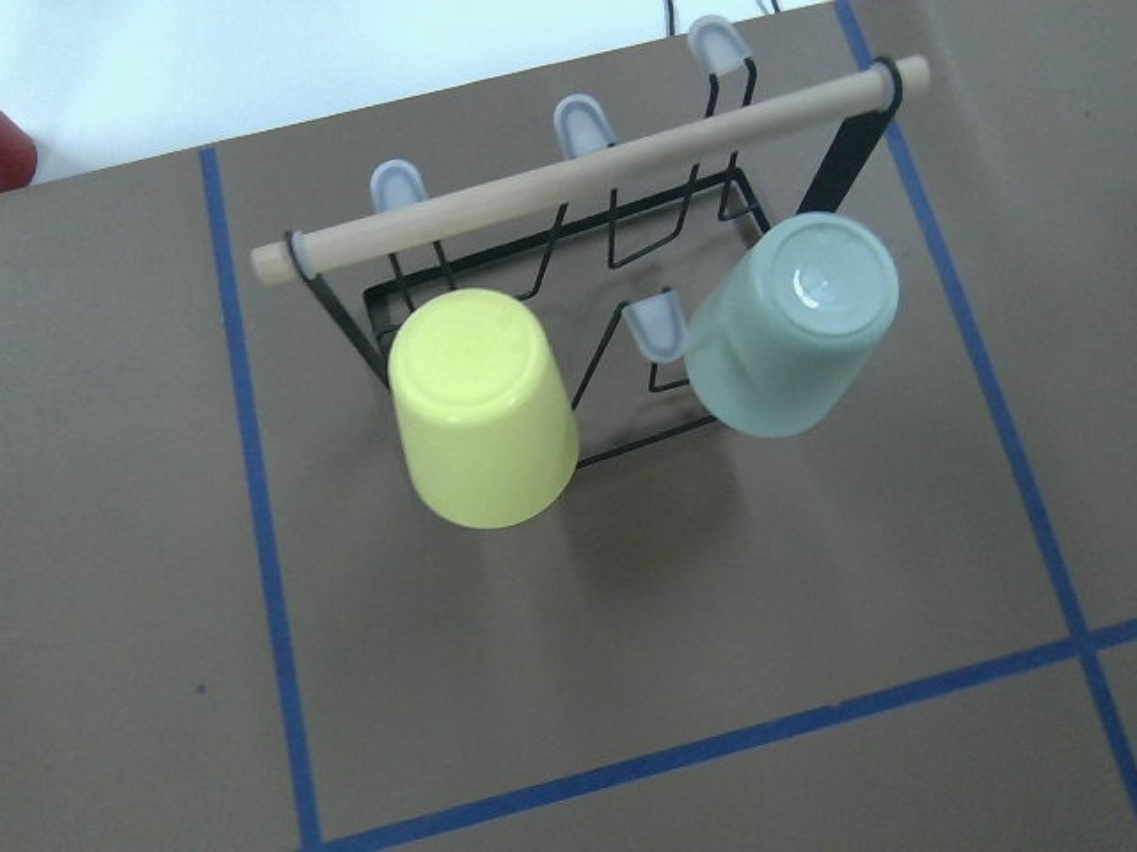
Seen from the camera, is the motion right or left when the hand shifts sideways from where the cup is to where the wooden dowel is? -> left
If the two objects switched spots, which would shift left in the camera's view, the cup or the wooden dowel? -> the cup
